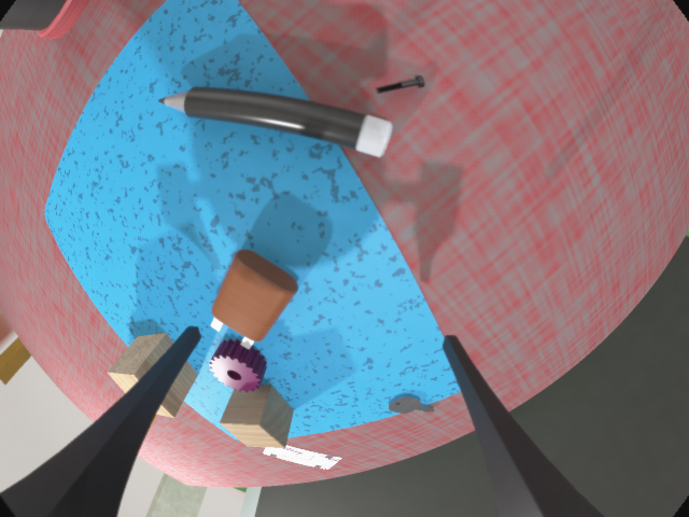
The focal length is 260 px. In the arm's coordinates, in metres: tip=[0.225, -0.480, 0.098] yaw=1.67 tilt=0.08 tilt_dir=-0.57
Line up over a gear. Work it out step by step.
Gear: at (240, 363)
Where the gripper would land: (327, 291)
Offset right in the image ≈ -0.054 m
Offset up in the image ≈ -0.049 m
Image right, in the arm's axes = (cos(yaw), sin(yaw)) = (cos(1.67), sin(1.67)) = (-0.099, 0.995)
Image up, in the arm's axes = (-sin(yaw), cos(yaw)) = (-0.995, -0.099)
Move = offset right · image right + offset up · image up = -0.054 · (-0.099, 0.995) + (-0.049) · (-0.995, -0.099) = (0.054, -0.049) m
Target = tip + move = (0.225, -0.480) + (0.054, -0.049) = (0.279, -0.529) m
Distance to move = √(0.054² + (-0.049)²) = 0.073 m
Lined up already (within 0.02 m)? 0.073 ≥ 0.02, so no
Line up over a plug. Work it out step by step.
Plug: at (252, 296)
Where the gripper would land: (327, 291)
Offset right in the image ≈ -0.036 m
Offset up in the image ≈ 0.005 m
Image right, in the arm's axes = (cos(yaw), sin(yaw)) = (cos(1.67), sin(1.67)) = (-0.099, 0.995)
Image up, in the arm's axes = (-sin(yaw), cos(yaw)) = (-0.995, -0.099)
Move = offset right · image right + offset up · image up = -0.036 · (-0.099, 0.995) + 0.005 · (-0.995, -0.099) = (-0.001, -0.036) m
Target = tip + move = (0.225, -0.480) + (-0.001, -0.036) = (0.224, -0.516) m
Distance to move = √((-0.001)² + (-0.036)²) = 0.036 m
Lined up already (within 0.02 m)? 0.036 ≥ 0.02, so no
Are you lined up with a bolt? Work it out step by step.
Bolt: at (403, 85)
Where the gripper would land: (327, 291)
Offset right in the image ≈ 0.032 m
Offset up in the image ≈ 0.102 m
Image right, in the arm's axes = (cos(yaw), sin(yaw)) = (cos(1.67), sin(1.67)) = (-0.099, 0.995)
Image up, in the arm's axes = (-sin(yaw), cos(yaw)) = (-0.995, -0.099)
Move = offset right · image right + offset up · image up = 0.032 · (-0.099, 0.995) + 0.102 · (-0.995, -0.099) = (-0.105, 0.022) m
Target = tip + move = (0.225, -0.480) + (-0.105, 0.022) = (0.120, -0.458) m
Distance to move = √((-0.105)² + 0.022²) = 0.107 m
Lined up (within 0.02 m)? 0.107 ≥ 0.02, so no
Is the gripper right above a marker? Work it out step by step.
Marker: at (285, 116)
Where the gripper would land: (327, 291)
Offset right in the image ≈ -0.015 m
Offset up in the image ≈ 0.086 m
Image right, in the arm's axes = (cos(yaw), sin(yaw)) = (cos(1.67), sin(1.67)) = (-0.099, 0.995)
Image up, in the arm's axes = (-sin(yaw), cos(yaw)) = (-0.995, -0.099)
Move = offset right · image right + offset up · image up = -0.015 · (-0.099, 0.995) + 0.086 · (-0.995, -0.099) = (-0.084, -0.023) m
Target = tip + move = (0.225, -0.480) + (-0.084, -0.023) = (0.141, -0.503) m
Distance to move = √((-0.084)² + (-0.023)²) = 0.087 m
Lined up (within 0.02 m)? 0.087 ≥ 0.02, so no
